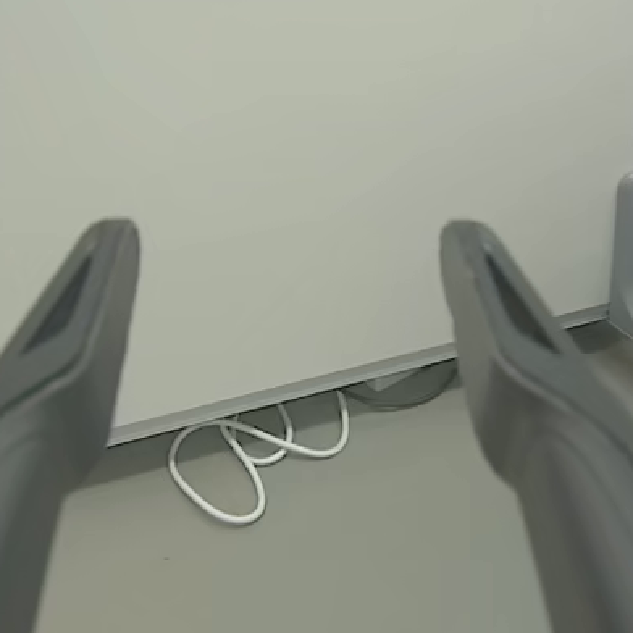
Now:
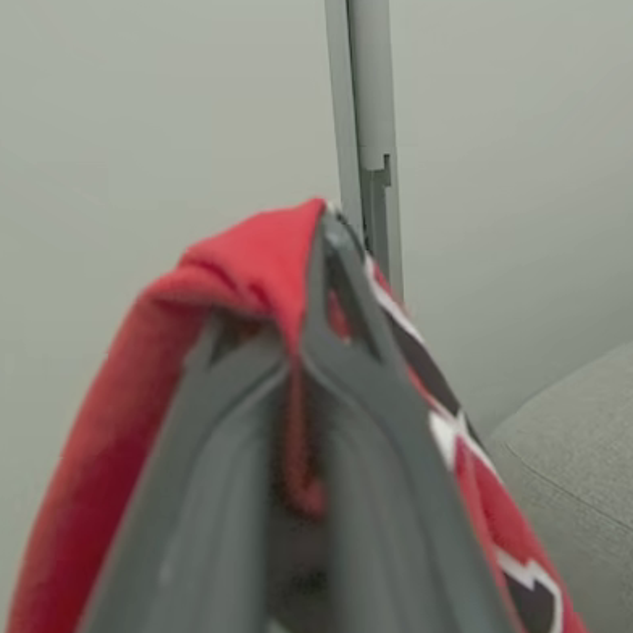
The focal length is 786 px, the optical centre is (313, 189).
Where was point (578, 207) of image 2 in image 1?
out of view
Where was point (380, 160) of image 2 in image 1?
out of view
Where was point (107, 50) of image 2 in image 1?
out of view
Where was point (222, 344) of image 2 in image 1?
on the gripper
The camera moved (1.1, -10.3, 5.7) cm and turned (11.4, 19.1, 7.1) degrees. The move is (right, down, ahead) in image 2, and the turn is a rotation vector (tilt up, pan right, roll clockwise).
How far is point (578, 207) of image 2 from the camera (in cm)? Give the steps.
In image 1: out of view, so can't triangulate
Depth ≈ 100.5 cm
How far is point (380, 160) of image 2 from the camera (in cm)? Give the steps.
In image 1: out of view, so can't triangulate
Depth ≈ 80.8 cm
